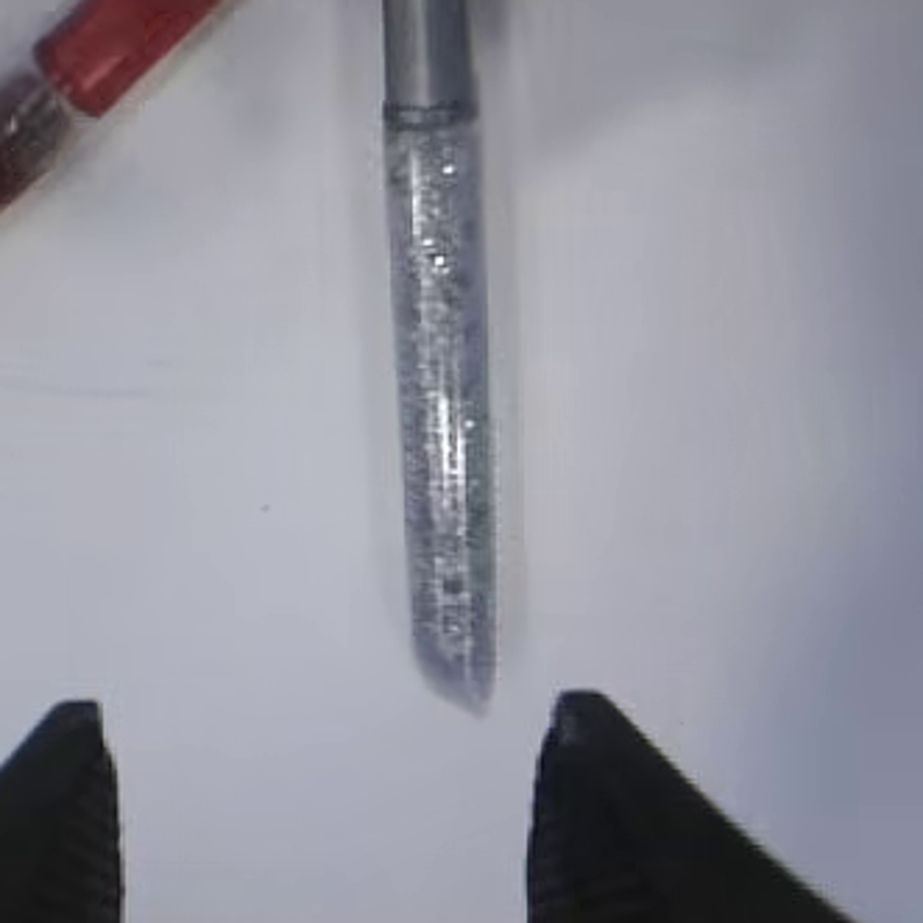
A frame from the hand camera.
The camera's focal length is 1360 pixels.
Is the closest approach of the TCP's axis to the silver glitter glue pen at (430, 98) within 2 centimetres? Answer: no
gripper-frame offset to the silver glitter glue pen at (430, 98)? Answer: right by 1.9 centimetres, then up by 3.7 centimetres, then forward by 10.2 centimetres
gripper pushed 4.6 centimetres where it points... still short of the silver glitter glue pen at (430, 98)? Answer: yes
